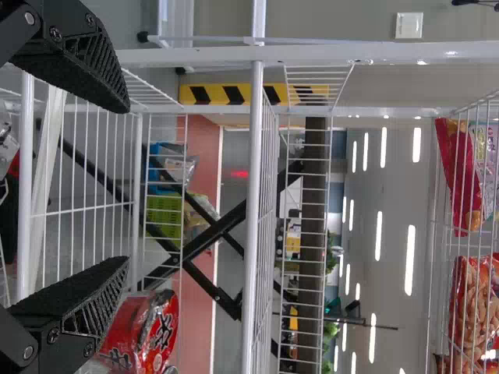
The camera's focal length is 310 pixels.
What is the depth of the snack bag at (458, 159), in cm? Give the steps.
True size ≈ 16.0 cm
Endpoints: (451, 120), (471, 230)
Apparent size = √((471 − 451)² + (230 − 120)²) = 112 px
Depth = focal length × true size ÷ apparent size = 310 × 16.0 ÷ 112 = 44.3 cm
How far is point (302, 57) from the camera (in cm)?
29.5
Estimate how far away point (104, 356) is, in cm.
44.4
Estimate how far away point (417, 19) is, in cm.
142.9
